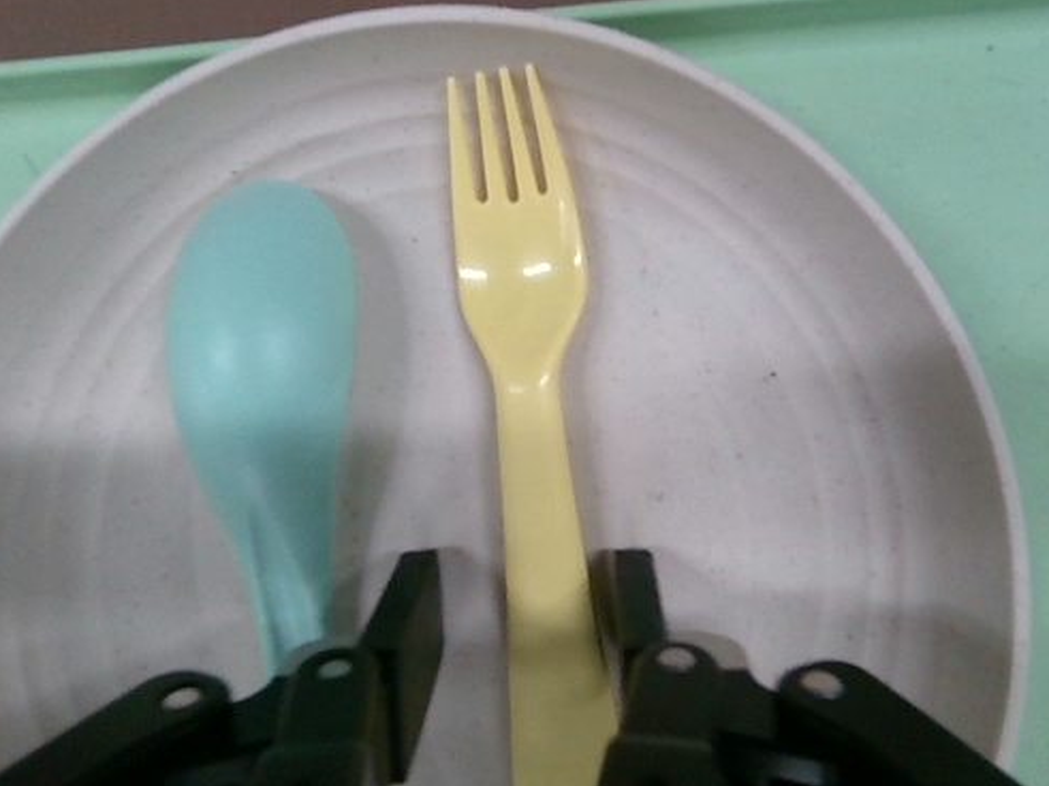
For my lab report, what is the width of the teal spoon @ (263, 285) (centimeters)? 2.8 cm.
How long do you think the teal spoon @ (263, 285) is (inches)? 2.8 in.
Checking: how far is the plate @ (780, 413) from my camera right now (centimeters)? 16.0 cm.
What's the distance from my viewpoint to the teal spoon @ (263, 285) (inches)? 5.6 in.
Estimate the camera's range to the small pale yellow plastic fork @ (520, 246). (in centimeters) 15.5 cm.
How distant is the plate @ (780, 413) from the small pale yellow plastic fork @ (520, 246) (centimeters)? 5.9 cm.
